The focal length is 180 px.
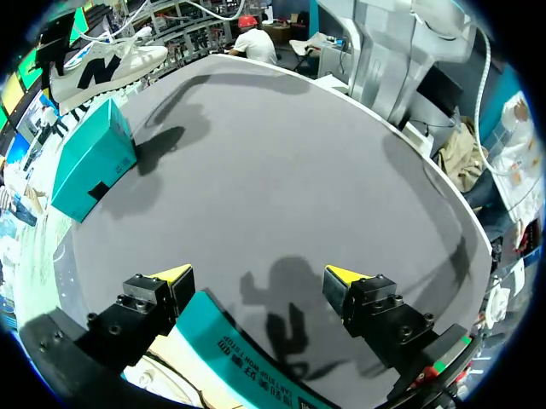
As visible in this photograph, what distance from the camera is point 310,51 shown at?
4.863 ft

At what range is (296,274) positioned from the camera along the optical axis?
273 mm

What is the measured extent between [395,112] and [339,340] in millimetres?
926

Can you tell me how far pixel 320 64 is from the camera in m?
1.005

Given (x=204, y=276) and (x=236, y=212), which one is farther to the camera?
(x=236, y=212)

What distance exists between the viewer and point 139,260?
0.951 ft

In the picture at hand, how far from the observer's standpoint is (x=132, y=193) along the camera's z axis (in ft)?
1.182

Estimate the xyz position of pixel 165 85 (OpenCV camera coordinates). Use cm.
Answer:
(-49.4, -57.3, 62.9)

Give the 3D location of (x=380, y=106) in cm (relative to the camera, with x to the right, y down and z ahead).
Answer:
(52.3, -45.2, 62.0)

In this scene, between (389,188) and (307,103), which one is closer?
(389,188)

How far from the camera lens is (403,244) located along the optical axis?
277 mm

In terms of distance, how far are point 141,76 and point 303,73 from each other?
2.256 metres

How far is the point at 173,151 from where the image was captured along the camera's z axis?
40.7 centimetres

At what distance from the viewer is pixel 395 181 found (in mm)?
338

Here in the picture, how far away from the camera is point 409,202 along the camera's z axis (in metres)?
0.313

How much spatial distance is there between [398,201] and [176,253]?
1.524ft

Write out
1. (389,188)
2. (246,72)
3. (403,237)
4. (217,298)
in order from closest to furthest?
(217,298), (403,237), (389,188), (246,72)

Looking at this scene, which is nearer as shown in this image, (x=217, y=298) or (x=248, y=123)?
(x=217, y=298)

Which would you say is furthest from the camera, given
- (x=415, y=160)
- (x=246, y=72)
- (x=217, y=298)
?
(x=246, y=72)

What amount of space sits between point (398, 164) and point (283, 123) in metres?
0.315

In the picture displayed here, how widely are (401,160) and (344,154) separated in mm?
173

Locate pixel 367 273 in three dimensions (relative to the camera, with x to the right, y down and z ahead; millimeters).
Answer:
(174, 120, 263)

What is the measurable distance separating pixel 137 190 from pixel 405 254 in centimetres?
61.4
